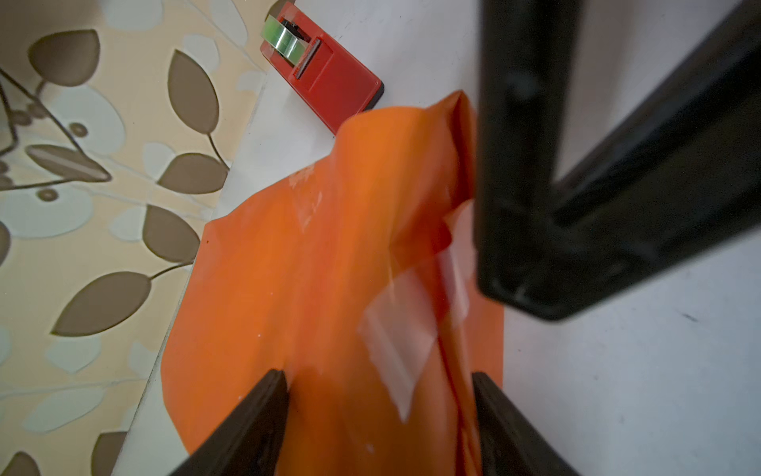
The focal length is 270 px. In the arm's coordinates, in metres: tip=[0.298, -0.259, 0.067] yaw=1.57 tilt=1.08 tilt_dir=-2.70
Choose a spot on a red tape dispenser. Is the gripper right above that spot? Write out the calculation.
Red tape dispenser: pixel (334, 83)
Spot straight below the gripper: (377, 391)
Error right in the picture ≈ -0.050 m
Error up in the picture ≈ 0.210 m
Picture right, in the arm's axes = (cos(yaw), sin(yaw)) = (cos(1.57), sin(1.57)) = (0.001, 1.000)
Picture up, in the arm's axes = (-sin(yaw), cos(yaw)) = (-1.000, 0.001)
Move = error right · picture right + error up · picture up = -0.050 · (0.001, 1.000) + 0.210 · (-1.000, 0.001) = (-0.210, -0.050) m
Target = tip + move = (0.298, -0.259) + (-0.210, -0.050) = (0.088, -0.309) m
Length of the move = √((-0.210)² + (-0.050)²) = 0.216 m
Lined up (within 0.02 m)? 0.216 ≥ 0.02, so no
